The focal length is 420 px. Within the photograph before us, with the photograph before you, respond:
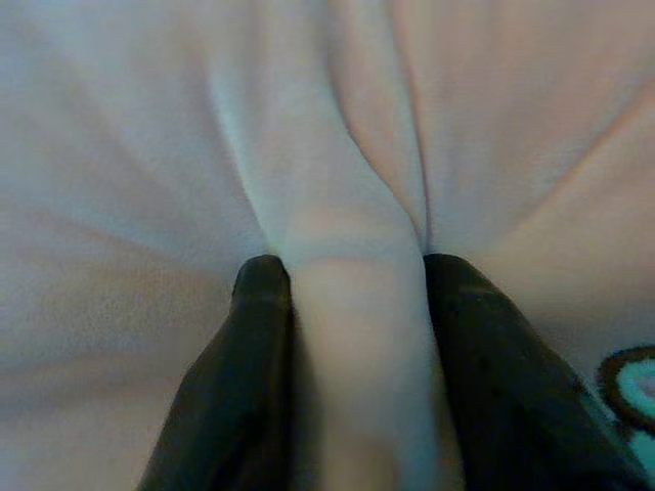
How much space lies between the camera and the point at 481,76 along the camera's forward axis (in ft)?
0.294

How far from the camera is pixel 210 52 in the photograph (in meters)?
0.088

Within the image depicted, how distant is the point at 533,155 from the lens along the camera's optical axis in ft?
0.298

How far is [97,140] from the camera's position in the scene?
0.091 meters

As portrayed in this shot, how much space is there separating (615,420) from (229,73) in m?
0.099

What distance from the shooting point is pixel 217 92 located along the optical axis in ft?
0.280

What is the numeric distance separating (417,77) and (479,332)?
0.055 m

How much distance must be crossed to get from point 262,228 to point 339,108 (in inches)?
1.15

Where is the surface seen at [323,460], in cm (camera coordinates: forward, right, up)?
(6.5, 0.0, -3.4)

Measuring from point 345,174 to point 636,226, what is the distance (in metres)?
0.060

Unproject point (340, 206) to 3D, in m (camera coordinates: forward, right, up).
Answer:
(0.079, 0.003, 0.007)

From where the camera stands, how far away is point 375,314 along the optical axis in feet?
0.232

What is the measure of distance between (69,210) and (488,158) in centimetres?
9.1

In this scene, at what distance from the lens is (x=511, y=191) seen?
92 mm

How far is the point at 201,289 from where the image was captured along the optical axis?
0.091 m

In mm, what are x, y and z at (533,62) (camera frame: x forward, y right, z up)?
(84, 42, 37)

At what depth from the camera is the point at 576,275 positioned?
0.089 m

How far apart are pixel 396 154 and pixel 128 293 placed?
0.209ft
